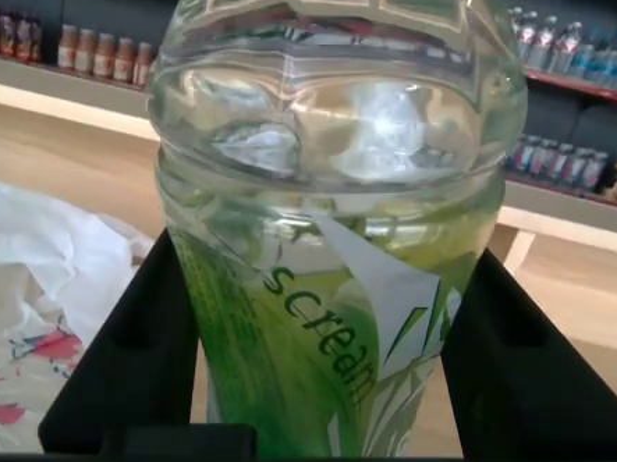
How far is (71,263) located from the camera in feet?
1.333

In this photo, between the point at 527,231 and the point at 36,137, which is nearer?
the point at 527,231

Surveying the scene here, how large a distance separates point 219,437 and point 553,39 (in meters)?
2.030

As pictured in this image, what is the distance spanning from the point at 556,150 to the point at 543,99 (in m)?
0.234

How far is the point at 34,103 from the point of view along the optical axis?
41.9 cm

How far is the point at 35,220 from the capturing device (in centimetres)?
39.4

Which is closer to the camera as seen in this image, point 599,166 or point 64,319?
point 64,319

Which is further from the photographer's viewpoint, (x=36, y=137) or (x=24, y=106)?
(x=36, y=137)

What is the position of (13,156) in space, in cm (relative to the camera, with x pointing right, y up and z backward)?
(-36.5, 9.2, -54.3)

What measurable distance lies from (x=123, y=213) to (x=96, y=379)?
53.9 centimetres

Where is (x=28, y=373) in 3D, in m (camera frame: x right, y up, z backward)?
(-0.214, -0.109, -0.338)

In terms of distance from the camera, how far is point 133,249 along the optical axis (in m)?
0.411

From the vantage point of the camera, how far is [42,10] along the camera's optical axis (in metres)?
1.761

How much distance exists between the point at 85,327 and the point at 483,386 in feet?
1.222

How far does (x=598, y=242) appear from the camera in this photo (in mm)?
456

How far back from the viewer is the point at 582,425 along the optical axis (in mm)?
69

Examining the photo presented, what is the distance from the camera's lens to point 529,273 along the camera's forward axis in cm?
57.3

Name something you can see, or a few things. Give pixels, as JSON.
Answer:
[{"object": "bottle", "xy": [340, 256]}]
